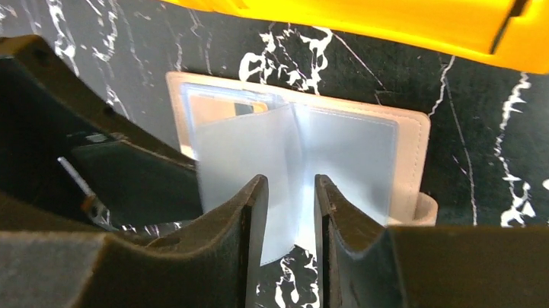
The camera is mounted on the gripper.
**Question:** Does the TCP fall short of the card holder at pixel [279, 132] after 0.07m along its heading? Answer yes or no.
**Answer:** no

